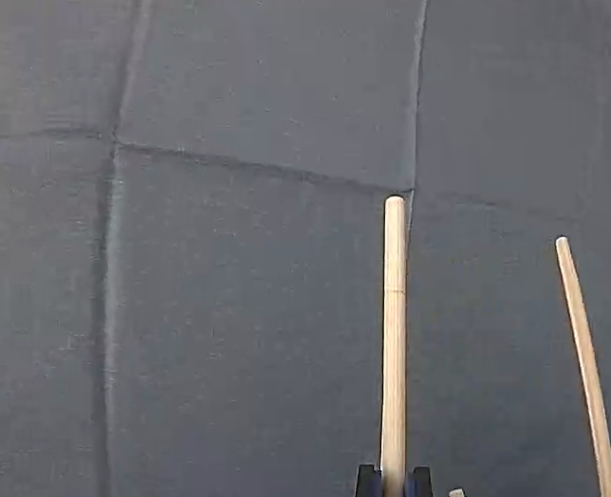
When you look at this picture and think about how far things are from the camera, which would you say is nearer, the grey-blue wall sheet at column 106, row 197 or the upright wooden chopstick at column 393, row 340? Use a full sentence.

Between the grey-blue wall sheet at column 106, row 197 and the upright wooden chopstick at column 393, row 340, the one more in the foreground is the upright wooden chopstick.

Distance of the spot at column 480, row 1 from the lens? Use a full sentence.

The z-distance from the camera to the spot at column 480, row 1 is 44.2 cm.

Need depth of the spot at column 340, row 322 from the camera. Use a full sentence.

From the viewpoint of this photo, the spot at column 340, row 322 is 39.5 cm away.

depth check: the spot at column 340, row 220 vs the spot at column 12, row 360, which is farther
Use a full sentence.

From the camera's viewpoint, the farther of the spot at column 340, row 220 and the spot at column 12, row 360 is the spot at column 340, row 220.

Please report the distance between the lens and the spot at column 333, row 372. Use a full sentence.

The distance from the camera to the spot at column 333, row 372 is 39.3 cm.

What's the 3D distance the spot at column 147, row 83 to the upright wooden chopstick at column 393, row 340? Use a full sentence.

A string stretched from the spot at column 147, row 83 to the upright wooden chopstick at column 393, row 340 would measure 26.1 cm.

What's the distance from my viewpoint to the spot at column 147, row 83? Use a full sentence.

The estimated depth of the spot at column 147, row 83 from the camera is 34.3 cm.

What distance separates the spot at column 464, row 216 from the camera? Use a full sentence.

The distance between the lens and the spot at column 464, row 216 is 43.5 cm.

